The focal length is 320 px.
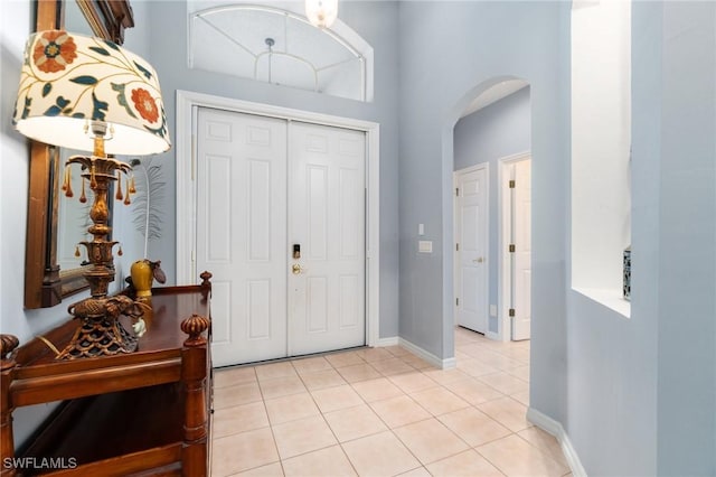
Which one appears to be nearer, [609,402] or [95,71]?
[95,71]

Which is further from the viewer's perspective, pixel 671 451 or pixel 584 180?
pixel 584 180

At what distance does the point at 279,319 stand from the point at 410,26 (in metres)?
3.28

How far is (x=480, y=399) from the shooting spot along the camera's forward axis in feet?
7.61

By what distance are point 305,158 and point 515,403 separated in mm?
2714

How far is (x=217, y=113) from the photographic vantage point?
2.81 meters

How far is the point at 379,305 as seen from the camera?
3402mm

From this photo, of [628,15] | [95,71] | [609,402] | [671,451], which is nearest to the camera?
[95,71]

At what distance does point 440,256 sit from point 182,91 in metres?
2.63

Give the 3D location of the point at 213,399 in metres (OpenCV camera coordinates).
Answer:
(-1.05, 1.16, 2.29)

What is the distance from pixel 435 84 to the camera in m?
2.93

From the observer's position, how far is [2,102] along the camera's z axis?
77 cm

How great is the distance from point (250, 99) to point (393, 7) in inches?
77.3

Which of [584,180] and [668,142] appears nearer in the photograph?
[668,142]

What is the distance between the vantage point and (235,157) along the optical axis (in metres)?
2.89

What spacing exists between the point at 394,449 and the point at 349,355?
144 centimetres

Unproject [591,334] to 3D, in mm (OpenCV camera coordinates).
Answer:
(1069, 438, 1449)

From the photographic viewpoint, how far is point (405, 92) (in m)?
3.38

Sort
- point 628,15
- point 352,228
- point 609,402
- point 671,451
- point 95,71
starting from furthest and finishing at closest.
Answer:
point 352,228 → point 628,15 → point 609,402 → point 671,451 → point 95,71

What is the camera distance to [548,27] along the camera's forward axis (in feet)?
6.17

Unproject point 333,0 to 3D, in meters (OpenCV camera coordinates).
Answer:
(-0.17, -1.70, 2.26)

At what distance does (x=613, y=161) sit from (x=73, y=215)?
2.39m

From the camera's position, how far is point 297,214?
3105 millimetres
